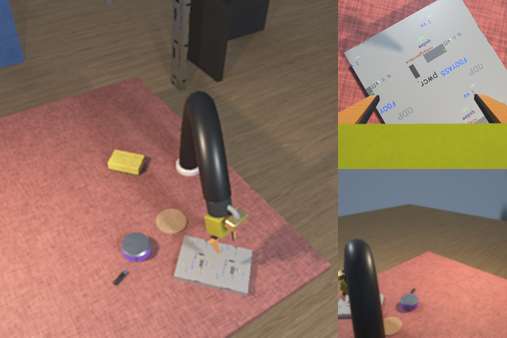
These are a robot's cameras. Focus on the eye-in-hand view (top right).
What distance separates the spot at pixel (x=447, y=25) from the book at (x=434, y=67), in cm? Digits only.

4.8

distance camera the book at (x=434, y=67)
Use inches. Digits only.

6.3

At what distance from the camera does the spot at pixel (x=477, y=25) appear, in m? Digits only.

0.163

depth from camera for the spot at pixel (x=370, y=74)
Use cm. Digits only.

15.6

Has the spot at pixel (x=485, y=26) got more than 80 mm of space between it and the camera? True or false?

true

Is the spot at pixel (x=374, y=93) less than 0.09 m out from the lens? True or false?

false

